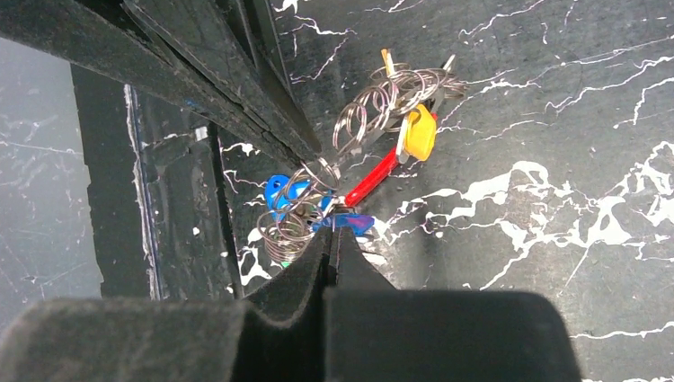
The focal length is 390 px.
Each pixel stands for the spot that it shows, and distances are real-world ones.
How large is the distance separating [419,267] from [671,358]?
0.477 ft

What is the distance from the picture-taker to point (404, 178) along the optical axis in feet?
0.83

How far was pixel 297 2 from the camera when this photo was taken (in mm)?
280

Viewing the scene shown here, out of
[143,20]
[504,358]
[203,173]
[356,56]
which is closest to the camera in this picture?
[504,358]

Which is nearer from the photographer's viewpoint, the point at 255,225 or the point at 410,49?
the point at 410,49

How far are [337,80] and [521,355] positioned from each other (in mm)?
255

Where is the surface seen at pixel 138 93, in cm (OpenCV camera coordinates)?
(-16.0, -7.9, 32.0)

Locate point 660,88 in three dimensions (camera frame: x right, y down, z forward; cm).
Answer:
(18.4, -5.8, 21.1)

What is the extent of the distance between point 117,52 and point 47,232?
1.026 ft

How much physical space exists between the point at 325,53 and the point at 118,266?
233mm

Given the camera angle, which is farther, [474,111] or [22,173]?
[22,173]

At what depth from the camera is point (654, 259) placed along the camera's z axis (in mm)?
209

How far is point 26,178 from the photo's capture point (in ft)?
1.15

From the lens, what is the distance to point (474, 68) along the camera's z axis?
0.793ft

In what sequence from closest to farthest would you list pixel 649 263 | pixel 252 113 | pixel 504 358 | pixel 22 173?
pixel 504 358 → pixel 252 113 → pixel 649 263 → pixel 22 173

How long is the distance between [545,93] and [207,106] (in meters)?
0.20

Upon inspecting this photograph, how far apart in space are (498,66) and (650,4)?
0.09 m

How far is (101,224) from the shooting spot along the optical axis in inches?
12.75

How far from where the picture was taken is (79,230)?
331 mm

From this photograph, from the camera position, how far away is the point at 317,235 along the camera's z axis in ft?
0.42

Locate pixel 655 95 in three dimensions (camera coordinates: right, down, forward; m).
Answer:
(0.182, -0.054, 0.212)

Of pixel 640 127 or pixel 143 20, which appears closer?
pixel 143 20

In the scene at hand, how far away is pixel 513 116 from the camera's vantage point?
0.23 m
